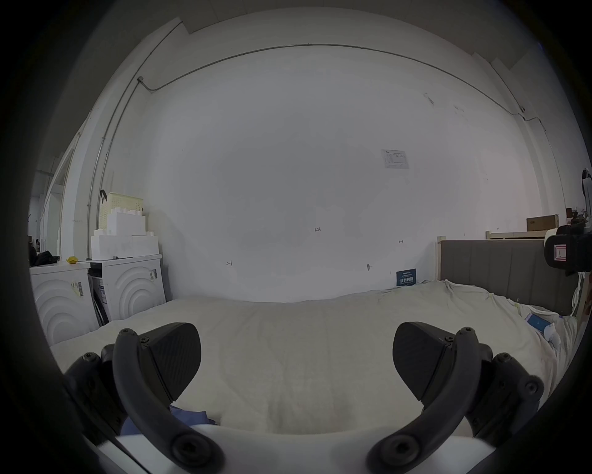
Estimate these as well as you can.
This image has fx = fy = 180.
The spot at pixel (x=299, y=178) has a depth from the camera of 118 centimeters.
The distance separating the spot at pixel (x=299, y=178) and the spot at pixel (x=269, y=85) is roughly 103 centimeters.
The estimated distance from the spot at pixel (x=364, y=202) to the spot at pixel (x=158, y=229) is 173 centimeters.
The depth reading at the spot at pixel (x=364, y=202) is 115 centimeters.
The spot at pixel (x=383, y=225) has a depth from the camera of 114 centimeters.
